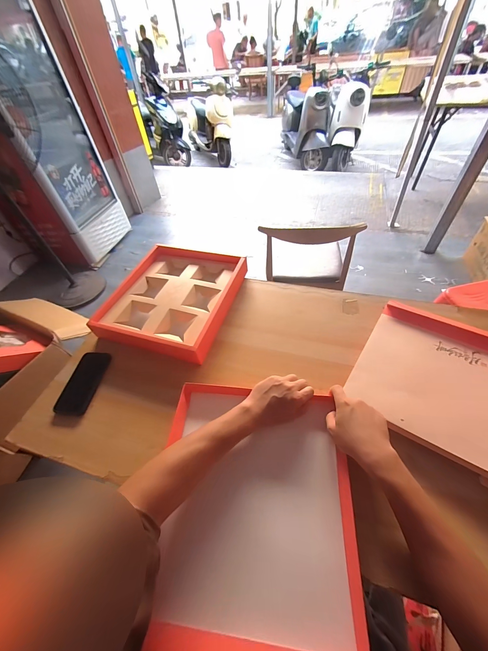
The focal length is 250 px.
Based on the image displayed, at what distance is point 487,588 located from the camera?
29.1cm

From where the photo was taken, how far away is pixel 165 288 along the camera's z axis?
0.75m

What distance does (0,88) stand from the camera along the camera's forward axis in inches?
57.63

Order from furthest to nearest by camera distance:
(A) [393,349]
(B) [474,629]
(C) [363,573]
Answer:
(A) [393,349], (C) [363,573], (B) [474,629]

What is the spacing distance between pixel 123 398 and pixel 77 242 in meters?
2.08

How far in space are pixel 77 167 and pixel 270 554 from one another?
2.67 m

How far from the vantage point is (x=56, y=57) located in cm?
179.5

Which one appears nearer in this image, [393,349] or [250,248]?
[393,349]

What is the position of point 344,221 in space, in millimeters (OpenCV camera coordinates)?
(967, -995, 2433)

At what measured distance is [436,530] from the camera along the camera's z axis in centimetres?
32.7

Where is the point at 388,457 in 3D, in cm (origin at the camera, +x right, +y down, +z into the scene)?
(21.5, 19.6, 37.4)

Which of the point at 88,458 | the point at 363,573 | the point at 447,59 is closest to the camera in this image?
the point at 363,573

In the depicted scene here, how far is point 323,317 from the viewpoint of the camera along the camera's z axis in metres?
0.68

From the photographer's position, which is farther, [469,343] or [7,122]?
[7,122]

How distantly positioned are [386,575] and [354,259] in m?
1.96

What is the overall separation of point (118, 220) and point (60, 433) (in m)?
2.45

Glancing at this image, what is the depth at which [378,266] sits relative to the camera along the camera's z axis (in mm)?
1946

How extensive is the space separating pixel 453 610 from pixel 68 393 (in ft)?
2.44

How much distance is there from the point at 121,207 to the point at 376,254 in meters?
2.36

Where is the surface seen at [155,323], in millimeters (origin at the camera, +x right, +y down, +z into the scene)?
(-233, -6, 672)

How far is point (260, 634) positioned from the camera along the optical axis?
368 mm

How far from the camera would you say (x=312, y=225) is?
8.070 ft

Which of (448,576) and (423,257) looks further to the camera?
(423,257)
